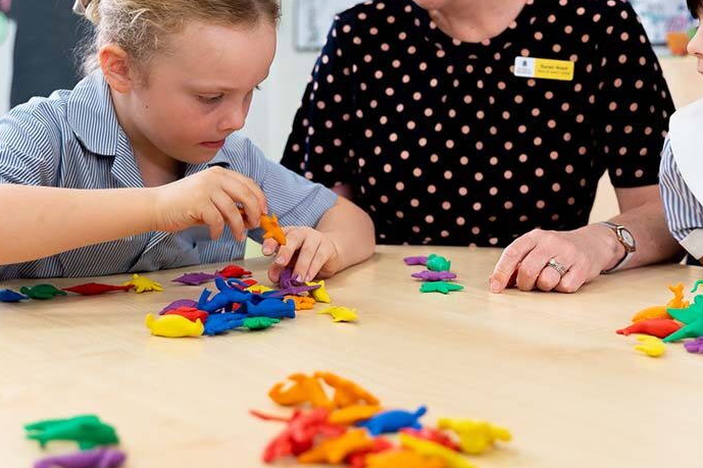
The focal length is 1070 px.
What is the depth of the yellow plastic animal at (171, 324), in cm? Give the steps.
Endpoints: (146, 326), (203, 326)
Physical size ≈ 5.8 cm
Size in the image = 203 − 146 = 57 px
Distance = focal length × physical size / size in the image = 1070 × 5.8 / 57 = 108.9 cm
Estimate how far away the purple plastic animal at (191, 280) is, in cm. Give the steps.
Endpoints: (172, 280), (215, 277)
Physical size ≈ 5.9 cm
Size in the image = √((215 − 172)² + (280 − 277)²) = 43 px
Distance = focal length × physical size / size in the image = 1070 × 5.9 / 43 = 146.8 cm
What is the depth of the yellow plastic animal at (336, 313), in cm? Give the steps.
Endpoints: (319, 313), (356, 314)
Physical size ≈ 4.2 cm
Size in the image = √((356 − 319)² + (314 − 313)²) = 37 px
Distance = focal length × physical size / size in the image = 1070 × 4.2 / 37 = 121.5 cm
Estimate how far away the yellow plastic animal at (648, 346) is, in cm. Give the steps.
Endpoints: (634, 347), (666, 347)
Physical size ≈ 3.1 cm
Size in the image = 666 − 634 = 32 px
Distance = focal length × physical size / size in the image = 1070 × 3.1 / 32 = 103.7 cm
